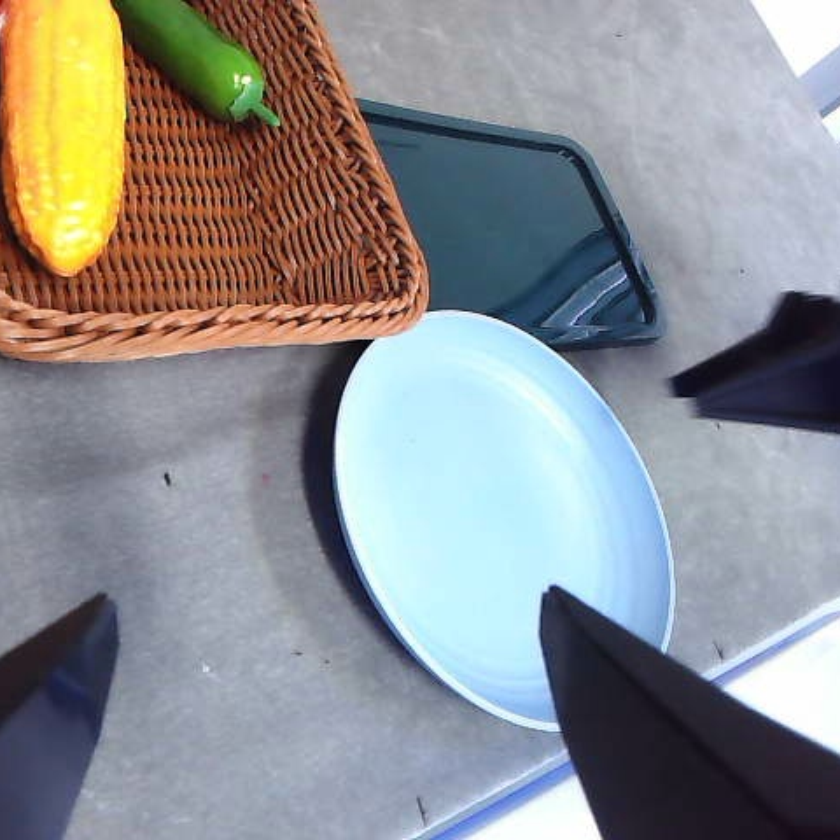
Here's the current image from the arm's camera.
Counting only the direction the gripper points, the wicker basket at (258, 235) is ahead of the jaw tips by 0.280 metres.
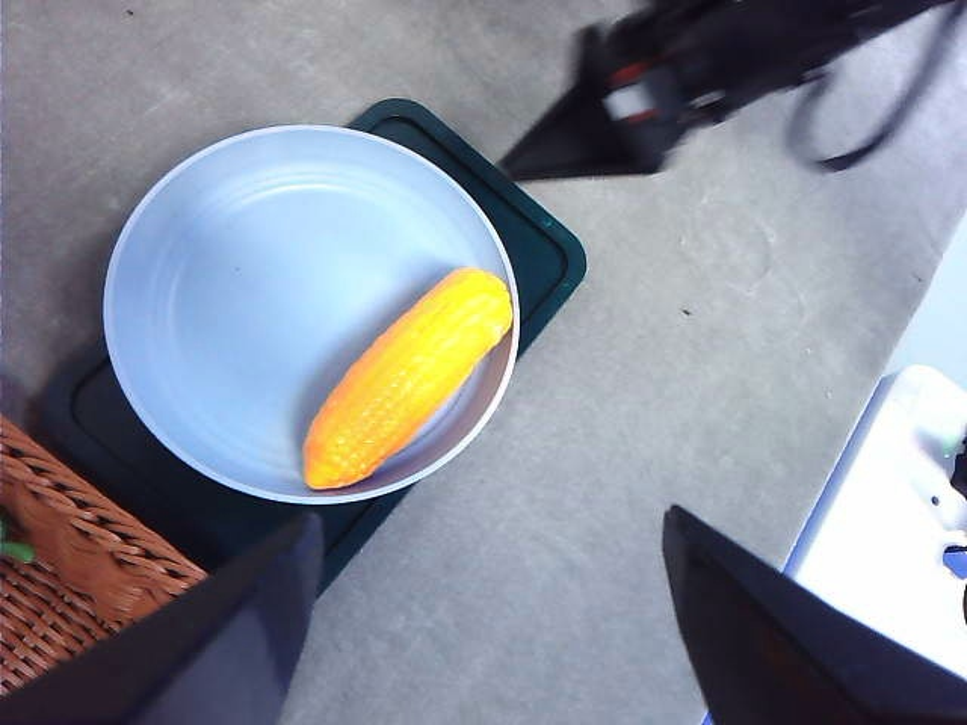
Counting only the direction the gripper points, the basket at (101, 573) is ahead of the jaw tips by 0.136 metres.
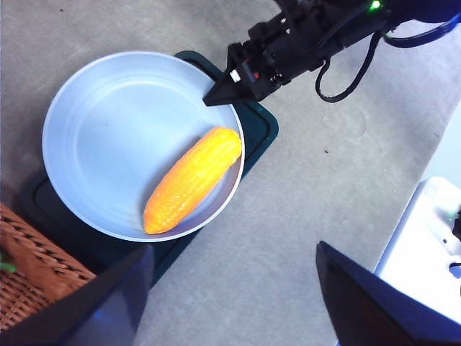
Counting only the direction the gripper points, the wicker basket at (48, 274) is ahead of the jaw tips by 0.133 metres.
